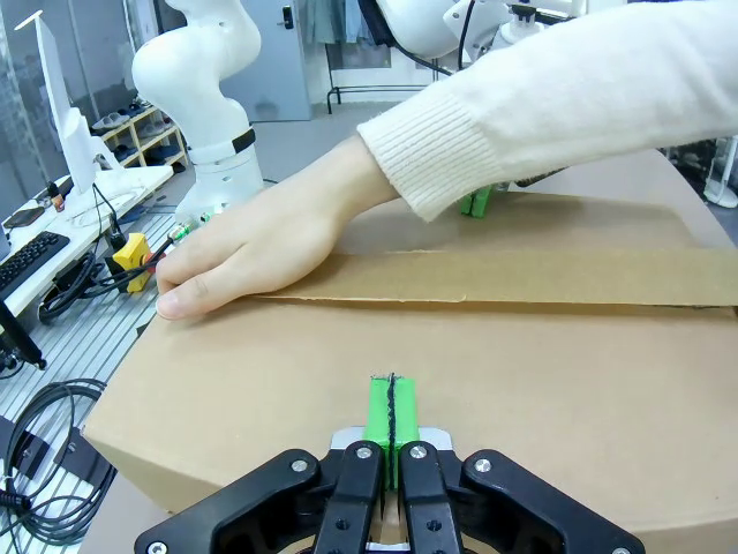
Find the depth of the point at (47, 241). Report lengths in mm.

764 millimetres

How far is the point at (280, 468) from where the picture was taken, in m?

0.095 metres

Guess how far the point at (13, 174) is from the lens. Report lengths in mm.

2115 millimetres

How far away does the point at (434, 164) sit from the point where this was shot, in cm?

23.5 centimetres

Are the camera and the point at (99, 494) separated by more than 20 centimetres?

yes

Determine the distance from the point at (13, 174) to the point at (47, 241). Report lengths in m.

2.265 metres

